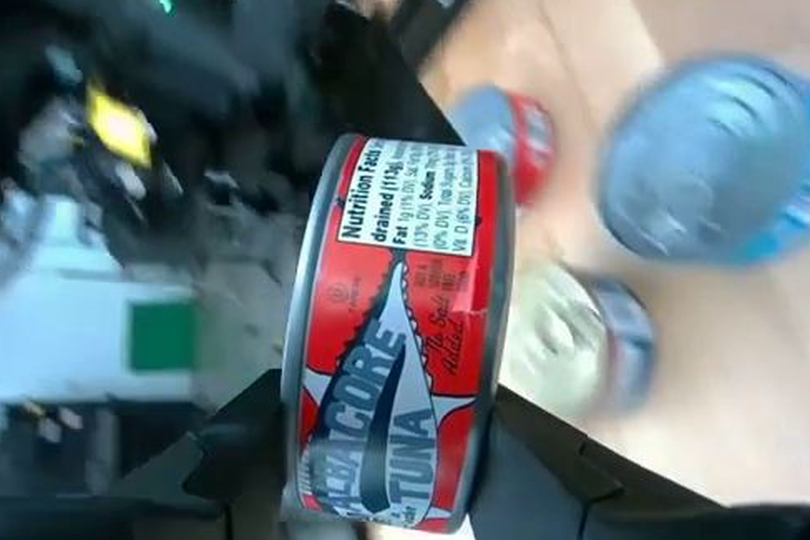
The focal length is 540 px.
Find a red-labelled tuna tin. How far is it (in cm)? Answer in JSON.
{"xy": [404, 323], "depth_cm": 8.3}
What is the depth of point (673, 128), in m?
0.190
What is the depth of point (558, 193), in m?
0.329
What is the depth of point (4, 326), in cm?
261.1
